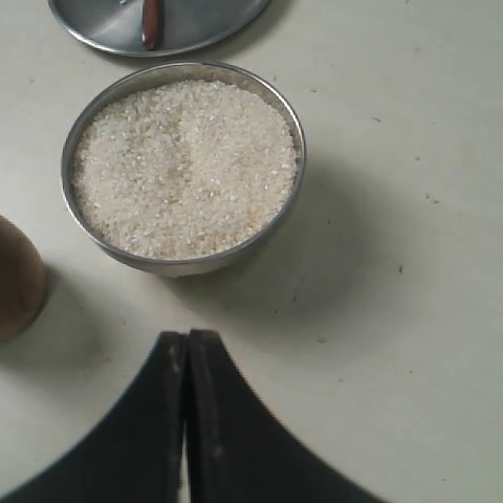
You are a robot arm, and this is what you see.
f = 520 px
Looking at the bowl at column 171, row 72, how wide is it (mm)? Approx. 135 mm
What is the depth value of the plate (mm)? Approx. 424 mm
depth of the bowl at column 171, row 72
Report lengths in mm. Approx. 324 mm
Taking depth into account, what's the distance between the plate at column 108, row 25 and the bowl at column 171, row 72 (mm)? Approx. 133 mm
